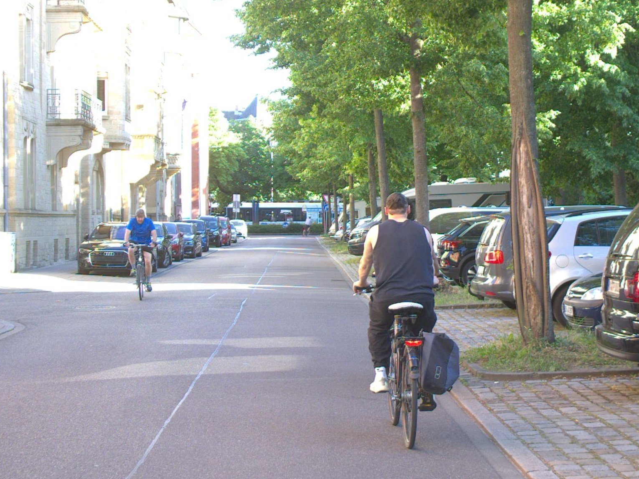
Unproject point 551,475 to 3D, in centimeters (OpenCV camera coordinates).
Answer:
(142, 143, 875)

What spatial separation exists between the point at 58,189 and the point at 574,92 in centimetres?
1800

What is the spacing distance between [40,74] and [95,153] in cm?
721

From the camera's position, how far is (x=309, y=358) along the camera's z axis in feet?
52.4

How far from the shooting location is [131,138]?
54.3 meters

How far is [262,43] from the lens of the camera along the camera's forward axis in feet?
132

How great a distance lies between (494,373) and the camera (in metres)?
13.8

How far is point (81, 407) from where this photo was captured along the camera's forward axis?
11.7 meters

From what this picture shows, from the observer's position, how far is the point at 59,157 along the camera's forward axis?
144ft

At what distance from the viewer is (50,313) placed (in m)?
23.0

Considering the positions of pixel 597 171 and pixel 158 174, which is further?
pixel 158 174

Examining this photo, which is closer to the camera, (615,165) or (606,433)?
(606,433)

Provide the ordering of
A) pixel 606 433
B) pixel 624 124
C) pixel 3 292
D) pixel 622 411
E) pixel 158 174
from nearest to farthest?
1. pixel 606 433
2. pixel 622 411
3. pixel 3 292
4. pixel 624 124
5. pixel 158 174

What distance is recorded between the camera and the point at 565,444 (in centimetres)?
988

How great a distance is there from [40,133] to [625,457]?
110 feet

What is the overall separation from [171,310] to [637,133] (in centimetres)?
1567

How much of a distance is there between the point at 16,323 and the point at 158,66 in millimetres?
45238

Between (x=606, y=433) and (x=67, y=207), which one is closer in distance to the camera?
(x=606, y=433)

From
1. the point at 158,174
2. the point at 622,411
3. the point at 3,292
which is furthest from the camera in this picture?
the point at 158,174

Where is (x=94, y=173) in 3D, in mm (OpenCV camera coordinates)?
(-8380, -2458, 53156)

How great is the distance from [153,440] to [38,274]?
88.3 feet

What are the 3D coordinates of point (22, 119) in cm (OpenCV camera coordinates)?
(-822, -330, 3932)

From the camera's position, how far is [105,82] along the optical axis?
5372 centimetres
